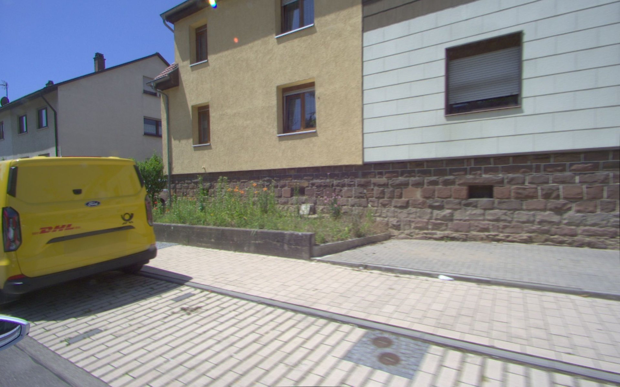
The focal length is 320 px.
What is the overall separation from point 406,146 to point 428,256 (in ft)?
9.39

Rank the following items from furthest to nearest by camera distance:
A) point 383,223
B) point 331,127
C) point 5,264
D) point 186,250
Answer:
point 331,127, point 383,223, point 186,250, point 5,264

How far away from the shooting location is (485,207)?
6.78 meters

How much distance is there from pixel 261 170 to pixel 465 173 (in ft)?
19.3

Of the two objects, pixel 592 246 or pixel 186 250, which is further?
pixel 186 250

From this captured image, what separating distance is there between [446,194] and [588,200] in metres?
2.47

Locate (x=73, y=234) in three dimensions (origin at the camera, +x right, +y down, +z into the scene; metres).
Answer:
(-3.14, 0.45, 4.20)

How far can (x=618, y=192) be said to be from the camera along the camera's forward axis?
5.66 metres

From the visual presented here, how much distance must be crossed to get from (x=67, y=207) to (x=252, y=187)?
471 centimetres

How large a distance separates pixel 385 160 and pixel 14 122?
27469 millimetres

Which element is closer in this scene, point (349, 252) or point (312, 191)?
point (349, 252)

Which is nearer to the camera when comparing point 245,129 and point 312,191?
point 312,191

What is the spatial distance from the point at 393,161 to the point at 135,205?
5.61 m

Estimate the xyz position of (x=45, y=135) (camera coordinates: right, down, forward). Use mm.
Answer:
(-16504, -3808, 19709)

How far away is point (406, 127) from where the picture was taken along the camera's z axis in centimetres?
758

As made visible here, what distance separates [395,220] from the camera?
7.83 metres

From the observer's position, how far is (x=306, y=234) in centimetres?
607

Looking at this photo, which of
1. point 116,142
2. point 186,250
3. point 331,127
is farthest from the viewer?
point 116,142

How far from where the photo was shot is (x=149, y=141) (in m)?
22.8

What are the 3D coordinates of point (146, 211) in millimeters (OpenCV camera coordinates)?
(-2627, 189, 5075)

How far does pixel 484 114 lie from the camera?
6.70m

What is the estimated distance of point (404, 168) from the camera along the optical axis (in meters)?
7.67

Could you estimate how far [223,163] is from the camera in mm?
10948
